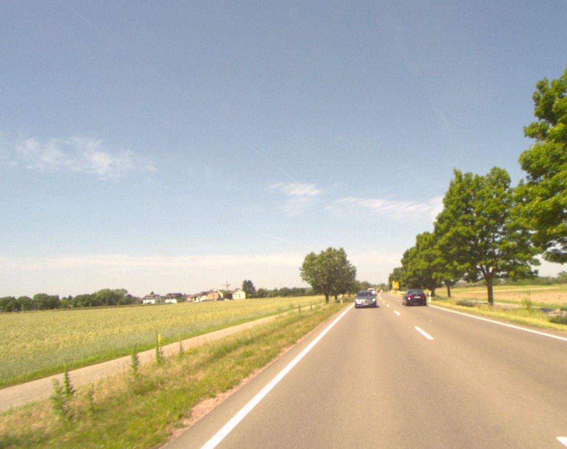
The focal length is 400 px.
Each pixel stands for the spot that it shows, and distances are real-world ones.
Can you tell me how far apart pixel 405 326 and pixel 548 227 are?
22.2 feet

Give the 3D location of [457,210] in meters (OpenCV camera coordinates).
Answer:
(13.07, -1.11, 28.24)

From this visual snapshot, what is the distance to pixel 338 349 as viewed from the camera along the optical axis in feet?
35.2

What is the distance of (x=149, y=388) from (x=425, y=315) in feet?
59.3

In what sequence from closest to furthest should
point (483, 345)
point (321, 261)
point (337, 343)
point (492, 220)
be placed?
point (483, 345)
point (337, 343)
point (492, 220)
point (321, 261)

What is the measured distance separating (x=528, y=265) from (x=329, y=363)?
22.5 metres

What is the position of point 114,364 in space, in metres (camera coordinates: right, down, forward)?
(-6.93, 5.97, 17.70)

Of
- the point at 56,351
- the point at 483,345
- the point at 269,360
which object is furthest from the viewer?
the point at 56,351

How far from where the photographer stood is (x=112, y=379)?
13.3 metres

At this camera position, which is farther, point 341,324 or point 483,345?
point 341,324

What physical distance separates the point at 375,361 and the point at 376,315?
15.8 m

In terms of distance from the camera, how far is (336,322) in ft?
62.4

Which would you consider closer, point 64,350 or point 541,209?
point 541,209

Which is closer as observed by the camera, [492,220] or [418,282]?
[492,220]

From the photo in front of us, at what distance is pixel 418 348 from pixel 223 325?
24.5m

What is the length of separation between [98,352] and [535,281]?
27.0 meters

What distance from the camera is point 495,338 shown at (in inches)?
434

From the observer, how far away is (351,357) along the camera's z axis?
9.23m

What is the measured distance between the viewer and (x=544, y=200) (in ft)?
41.8

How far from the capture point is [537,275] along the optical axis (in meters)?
26.4

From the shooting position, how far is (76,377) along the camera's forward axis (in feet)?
49.6

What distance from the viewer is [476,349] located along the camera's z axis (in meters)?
9.20

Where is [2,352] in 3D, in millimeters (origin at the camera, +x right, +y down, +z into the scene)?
(-10198, 4940, 16535)
